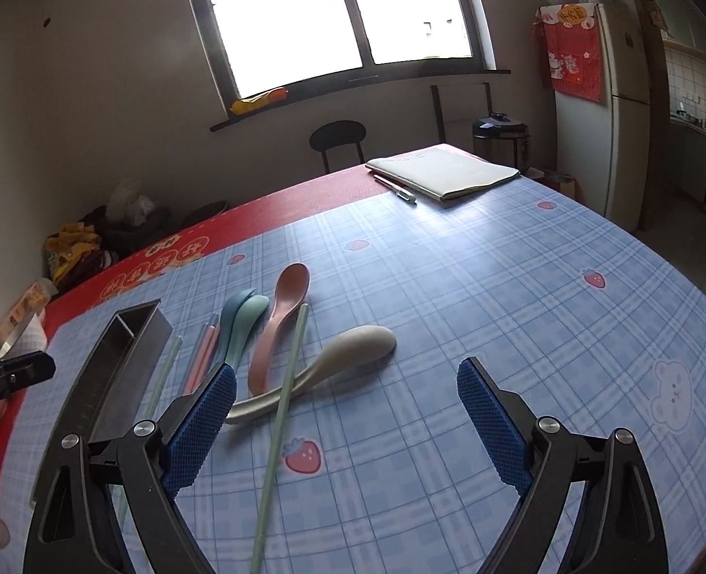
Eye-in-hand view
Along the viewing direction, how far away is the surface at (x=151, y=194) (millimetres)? Somewhere near 1108mm.
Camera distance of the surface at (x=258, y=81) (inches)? Roughly 44.3in.
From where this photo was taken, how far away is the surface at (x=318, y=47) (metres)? About 1.091m.
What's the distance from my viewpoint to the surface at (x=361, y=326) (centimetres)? 25.5cm from the camera.
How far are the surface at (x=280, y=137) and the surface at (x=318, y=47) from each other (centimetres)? Around 52.2cm, point to point.
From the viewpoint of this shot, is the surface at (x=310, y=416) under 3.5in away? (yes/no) No
